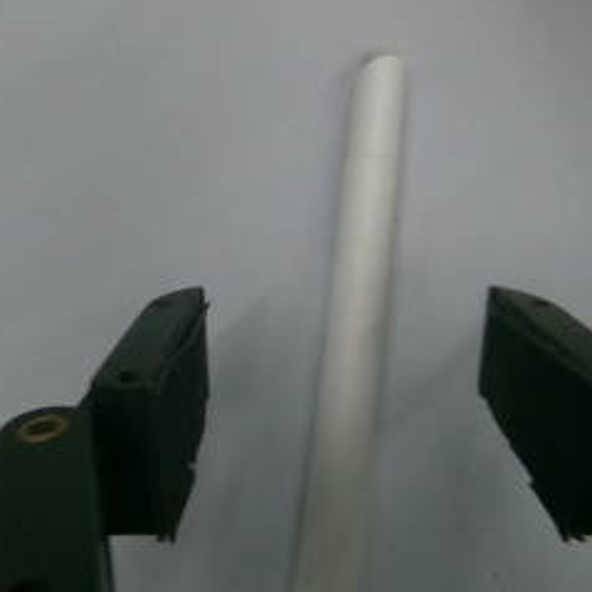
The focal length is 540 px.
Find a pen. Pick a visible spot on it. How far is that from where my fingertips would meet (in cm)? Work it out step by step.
Where the fingertips would meet: at (334, 331), depth ≈ 11.4 cm
Pen: at (363, 247), depth ≈ 12.3 cm
Ahead = object depth − fingertip depth = 12.3 − 11.4 = 0.9 cm
Right of the fingertips ≈ 0.8 cm
Down from the fingertips ≈ -1.9 cm
Total distance = √(ahead² + right² + down²) = √(0.9² + 0.8² + (-1.9)²) = 2.2 cm
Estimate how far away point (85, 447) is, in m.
0.06
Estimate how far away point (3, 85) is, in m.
0.14
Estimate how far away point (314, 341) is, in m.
0.12
